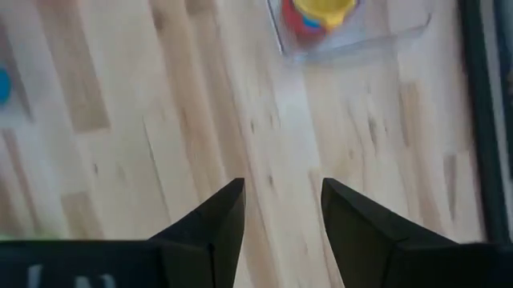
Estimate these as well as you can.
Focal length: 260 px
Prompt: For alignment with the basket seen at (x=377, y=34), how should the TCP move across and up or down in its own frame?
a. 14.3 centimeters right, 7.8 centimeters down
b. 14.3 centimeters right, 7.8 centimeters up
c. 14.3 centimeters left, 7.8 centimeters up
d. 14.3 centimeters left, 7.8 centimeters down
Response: b. 14.3 centimeters right, 7.8 centimeters up

